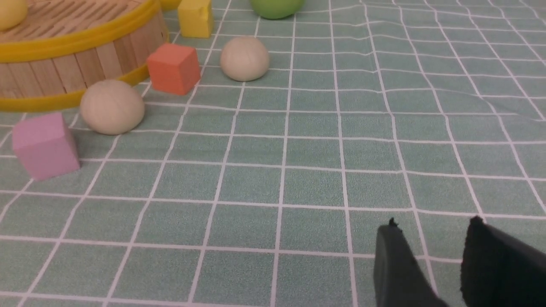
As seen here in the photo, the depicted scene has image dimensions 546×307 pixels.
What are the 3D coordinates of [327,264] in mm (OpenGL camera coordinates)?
(31, -70, -260)

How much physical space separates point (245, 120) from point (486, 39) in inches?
12.53

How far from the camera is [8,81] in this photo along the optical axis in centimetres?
37.7

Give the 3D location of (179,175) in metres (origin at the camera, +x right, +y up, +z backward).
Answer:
(-0.086, -0.013, -0.326)

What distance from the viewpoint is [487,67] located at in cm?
42.7

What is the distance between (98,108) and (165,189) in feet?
0.36

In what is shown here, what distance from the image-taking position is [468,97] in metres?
0.38

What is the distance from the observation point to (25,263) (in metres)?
0.28

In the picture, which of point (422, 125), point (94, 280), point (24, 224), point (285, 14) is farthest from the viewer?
point (285, 14)

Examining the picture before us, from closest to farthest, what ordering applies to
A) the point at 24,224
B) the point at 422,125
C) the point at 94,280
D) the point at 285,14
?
1. the point at 94,280
2. the point at 24,224
3. the point at 422,125
4. the point at 285,14

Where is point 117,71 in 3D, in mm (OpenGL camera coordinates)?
(-177, 96, -419)

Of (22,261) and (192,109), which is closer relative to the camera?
(22,261)

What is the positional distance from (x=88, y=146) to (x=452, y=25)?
1.470 ft

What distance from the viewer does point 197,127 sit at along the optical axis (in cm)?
36.7

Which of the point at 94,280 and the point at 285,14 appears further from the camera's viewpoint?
the point at 285,14

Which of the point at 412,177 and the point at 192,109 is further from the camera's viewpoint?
the point at 192,109

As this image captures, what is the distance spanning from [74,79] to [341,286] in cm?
33.7

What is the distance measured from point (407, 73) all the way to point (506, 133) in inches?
4.77

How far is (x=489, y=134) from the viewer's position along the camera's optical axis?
34.3cm

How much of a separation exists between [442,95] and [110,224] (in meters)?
0.32

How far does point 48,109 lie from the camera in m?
0.41

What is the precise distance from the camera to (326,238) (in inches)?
10.81

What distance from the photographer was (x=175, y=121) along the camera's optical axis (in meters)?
0.38
